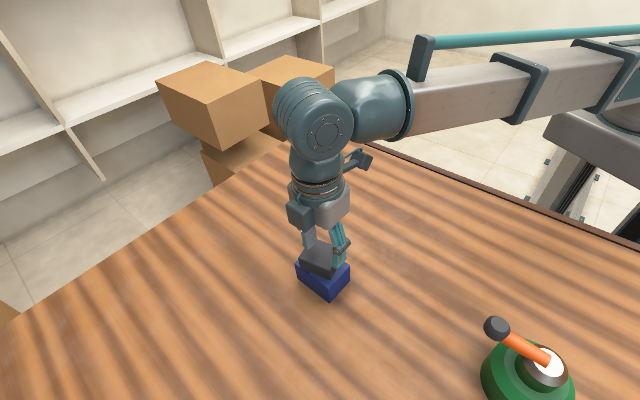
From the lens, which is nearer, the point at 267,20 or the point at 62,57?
the point at 62,57

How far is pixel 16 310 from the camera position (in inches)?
57.86

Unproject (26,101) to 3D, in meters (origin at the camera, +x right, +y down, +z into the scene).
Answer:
(-1.567, -0.526, 1.661)

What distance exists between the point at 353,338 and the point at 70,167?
2.21 meters

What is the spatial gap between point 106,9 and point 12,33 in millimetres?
460

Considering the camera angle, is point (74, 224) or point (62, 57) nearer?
point (62, 57)

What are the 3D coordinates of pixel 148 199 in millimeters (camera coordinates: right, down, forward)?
(-1137, -3, 2062)

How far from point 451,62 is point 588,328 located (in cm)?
347.0

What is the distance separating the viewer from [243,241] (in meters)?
0.65

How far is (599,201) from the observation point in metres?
1.80

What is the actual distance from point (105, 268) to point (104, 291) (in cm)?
5.8

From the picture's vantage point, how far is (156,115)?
2212mm

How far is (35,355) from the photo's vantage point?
510 mm

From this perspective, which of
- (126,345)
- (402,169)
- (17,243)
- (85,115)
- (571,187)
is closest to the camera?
(126,345)

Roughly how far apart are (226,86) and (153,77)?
71.2 centimetres

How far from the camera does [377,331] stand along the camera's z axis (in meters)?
0.50

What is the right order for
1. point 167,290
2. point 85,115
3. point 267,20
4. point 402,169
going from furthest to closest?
point 267,20
point 85,115
point 402,169
point 167,290

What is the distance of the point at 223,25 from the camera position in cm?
230.9

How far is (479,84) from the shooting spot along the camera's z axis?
37.2 centimetres

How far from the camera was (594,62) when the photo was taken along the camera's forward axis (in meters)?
0.44

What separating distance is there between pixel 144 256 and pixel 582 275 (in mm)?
831

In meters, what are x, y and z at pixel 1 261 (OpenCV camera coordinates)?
(-1.803, 0.348, 1.761)

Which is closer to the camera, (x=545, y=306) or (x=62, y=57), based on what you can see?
(x=545, y=306)
